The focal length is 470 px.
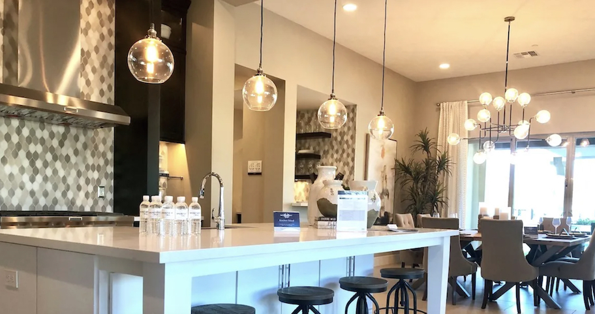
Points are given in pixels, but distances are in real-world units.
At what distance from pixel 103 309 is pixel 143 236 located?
353 mm

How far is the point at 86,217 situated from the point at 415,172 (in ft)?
19.4

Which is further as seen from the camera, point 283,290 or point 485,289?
point 485,289

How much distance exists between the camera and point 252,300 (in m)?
2.68

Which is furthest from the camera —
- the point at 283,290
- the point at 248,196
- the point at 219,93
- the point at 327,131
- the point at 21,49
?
the point at 327,131

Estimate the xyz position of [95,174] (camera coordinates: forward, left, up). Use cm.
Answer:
(453, 194, -17)

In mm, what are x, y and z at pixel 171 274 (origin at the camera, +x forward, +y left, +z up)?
(1504, 401, -375)

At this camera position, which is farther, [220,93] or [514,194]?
[514,194]

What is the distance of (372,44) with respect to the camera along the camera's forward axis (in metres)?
7.00

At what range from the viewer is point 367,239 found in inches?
97.9

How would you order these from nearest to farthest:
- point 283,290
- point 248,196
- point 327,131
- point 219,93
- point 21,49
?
point 283,290 → point 21,49 → point 219,93 → point 248,196 → point 327,131

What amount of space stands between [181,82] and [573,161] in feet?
20.6

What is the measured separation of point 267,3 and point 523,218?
5632 mm

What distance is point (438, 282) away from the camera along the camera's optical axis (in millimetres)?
3398

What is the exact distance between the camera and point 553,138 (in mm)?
6395

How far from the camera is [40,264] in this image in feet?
6.47

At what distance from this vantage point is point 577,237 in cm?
524

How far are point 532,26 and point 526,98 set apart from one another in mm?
1015

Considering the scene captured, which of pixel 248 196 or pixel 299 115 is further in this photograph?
pixel 299 115

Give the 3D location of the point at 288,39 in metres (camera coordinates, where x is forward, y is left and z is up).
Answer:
(6.12, 0.11, 1.53)

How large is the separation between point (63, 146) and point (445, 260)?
11.3ft

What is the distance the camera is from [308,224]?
3334mm

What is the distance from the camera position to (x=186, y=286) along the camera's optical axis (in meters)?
1.56
